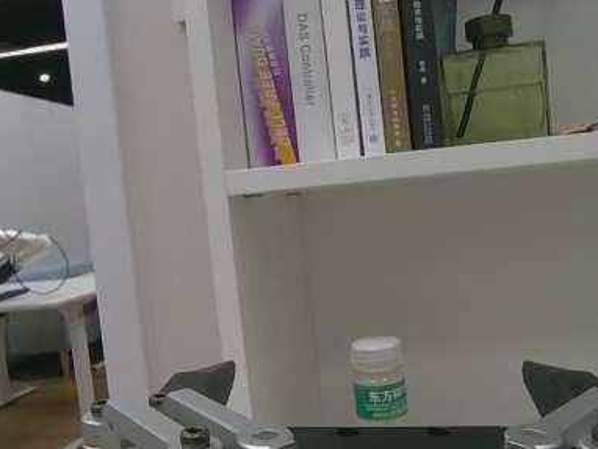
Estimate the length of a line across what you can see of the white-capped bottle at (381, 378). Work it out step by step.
True span: about 4.1 cm
Edge pixels: (352, 381), (405, 377)
Span in the image = sqrt((405 - 352)^2 + (381 - 377)^2) = 53 px
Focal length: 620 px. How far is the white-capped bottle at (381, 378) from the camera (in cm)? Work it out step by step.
Distance from the camera = focal length * true span / span in the image = 620 * 4.1 / 53 = 48.0 cm
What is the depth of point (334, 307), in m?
0.693
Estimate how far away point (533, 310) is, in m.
0.662
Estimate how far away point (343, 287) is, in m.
0.690
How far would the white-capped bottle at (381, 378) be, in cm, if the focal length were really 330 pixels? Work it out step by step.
Distance from the camera = focal length * true span / span in the image = 330 * 4.1 / 53 = 25.5 cm
